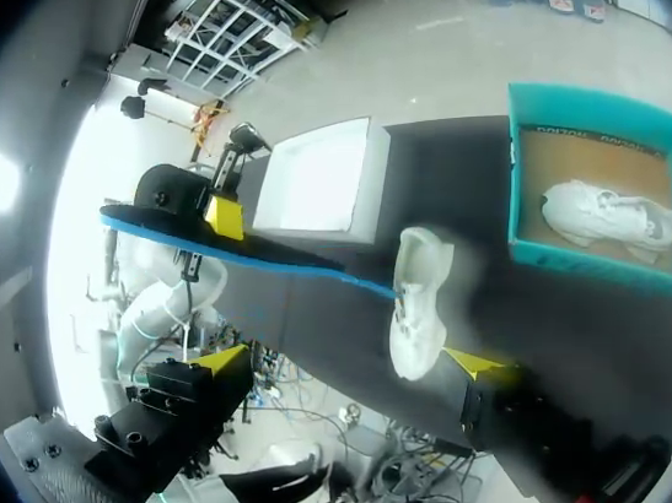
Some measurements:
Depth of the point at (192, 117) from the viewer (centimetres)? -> Roughly 384.8 centimetres from the viewpoint.
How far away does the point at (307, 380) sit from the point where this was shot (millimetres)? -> 1700 millimetres or so.
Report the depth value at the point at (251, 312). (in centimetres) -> Looks like 88.4 centimetres.
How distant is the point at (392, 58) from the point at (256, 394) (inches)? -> It's about 124.9 inches.
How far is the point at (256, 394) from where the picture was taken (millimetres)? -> 1997 millimetres from the camera.
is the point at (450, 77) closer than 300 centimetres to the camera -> yes
